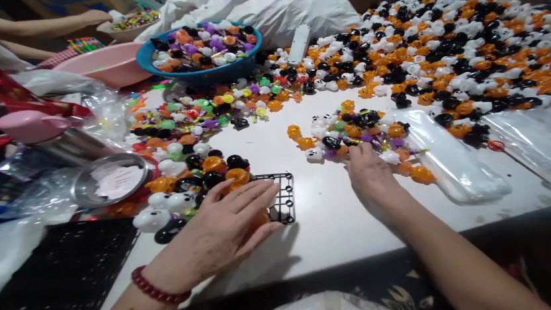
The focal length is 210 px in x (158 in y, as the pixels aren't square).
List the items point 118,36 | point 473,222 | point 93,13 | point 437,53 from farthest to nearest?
point 118,36
point 93,13
point 437,53
point 473,222

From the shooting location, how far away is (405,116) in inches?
19.53

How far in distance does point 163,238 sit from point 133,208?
7.58 inches

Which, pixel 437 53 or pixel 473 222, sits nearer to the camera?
pixel 473 222

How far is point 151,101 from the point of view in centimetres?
77.4

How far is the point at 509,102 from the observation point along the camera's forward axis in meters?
0.43

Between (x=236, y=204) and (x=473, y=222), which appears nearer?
(x=236, y=204)

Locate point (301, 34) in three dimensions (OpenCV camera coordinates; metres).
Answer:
(0.091, -0.575, 0.657)

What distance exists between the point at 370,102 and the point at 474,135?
0.28 metres

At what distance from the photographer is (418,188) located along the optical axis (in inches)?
16.31

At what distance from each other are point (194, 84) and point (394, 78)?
64.7cm

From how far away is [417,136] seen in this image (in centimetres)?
45.1

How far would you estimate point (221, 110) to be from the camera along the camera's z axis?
1.987 feet

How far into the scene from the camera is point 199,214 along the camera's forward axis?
0.982ft

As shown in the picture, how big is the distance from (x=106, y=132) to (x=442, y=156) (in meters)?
0.83

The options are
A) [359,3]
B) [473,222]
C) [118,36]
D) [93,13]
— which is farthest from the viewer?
[118,36]

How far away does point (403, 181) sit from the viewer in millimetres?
424

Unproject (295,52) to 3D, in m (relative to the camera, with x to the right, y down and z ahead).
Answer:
(0.070, -0.489, 0.676)

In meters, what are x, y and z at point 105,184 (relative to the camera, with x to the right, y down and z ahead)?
(-0.349, 0.073, 0.521)

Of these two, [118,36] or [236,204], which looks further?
[118,36]

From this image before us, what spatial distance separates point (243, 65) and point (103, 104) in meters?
0.44

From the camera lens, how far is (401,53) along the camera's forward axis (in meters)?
0.57

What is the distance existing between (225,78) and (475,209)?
72.2cm
